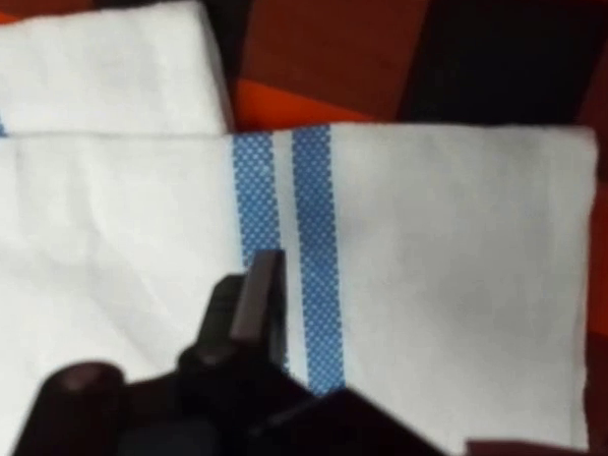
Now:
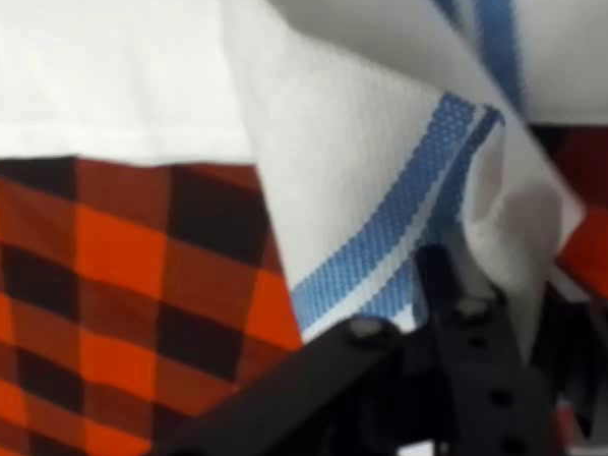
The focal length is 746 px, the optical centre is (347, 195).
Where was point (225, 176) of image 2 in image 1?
out of view
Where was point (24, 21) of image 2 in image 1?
out of view
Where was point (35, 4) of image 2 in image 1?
out of view
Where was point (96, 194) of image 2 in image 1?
out of view
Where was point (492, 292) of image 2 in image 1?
on the gripper
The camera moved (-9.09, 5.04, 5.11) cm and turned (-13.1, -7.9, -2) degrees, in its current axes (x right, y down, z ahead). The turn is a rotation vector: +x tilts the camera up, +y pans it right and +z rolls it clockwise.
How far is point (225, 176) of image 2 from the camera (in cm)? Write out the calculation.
Match in image 1: out of view, so can't triangulate
Depth by eye ≈ 27.0 cm
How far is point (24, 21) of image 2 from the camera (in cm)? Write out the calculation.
Match in image 1: out of view, so can't triangulate
Depth by eye ≈ 24.4 cm
